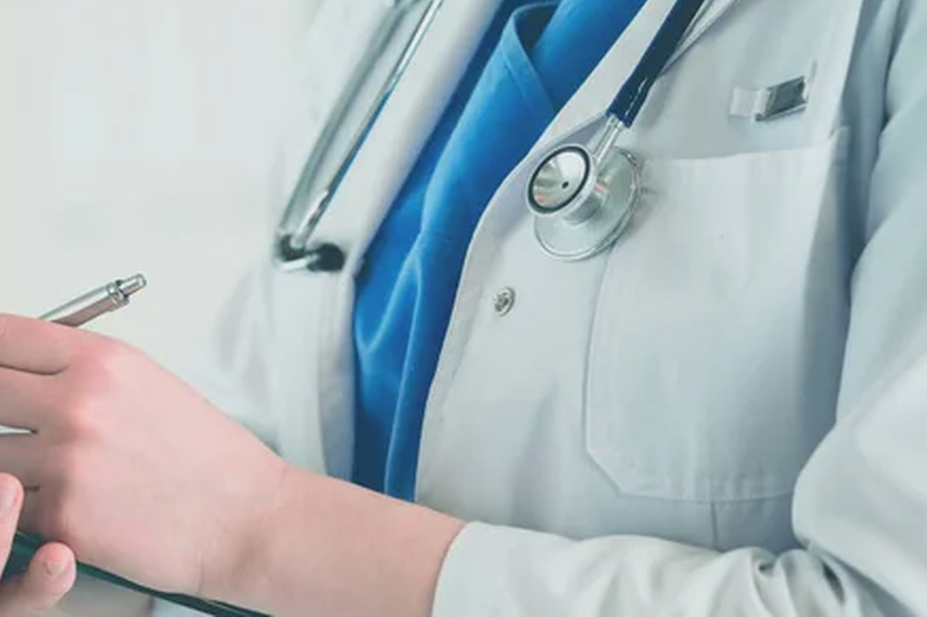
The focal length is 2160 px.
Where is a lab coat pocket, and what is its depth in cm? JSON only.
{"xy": [722, 327], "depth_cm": 78.7}
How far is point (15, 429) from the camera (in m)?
0.84
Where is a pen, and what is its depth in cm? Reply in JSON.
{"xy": [56, 316], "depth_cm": 86.3}
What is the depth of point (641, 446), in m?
0.81
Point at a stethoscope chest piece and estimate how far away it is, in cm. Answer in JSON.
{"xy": [584, 200], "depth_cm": 82.2}
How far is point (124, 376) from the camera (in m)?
0.81
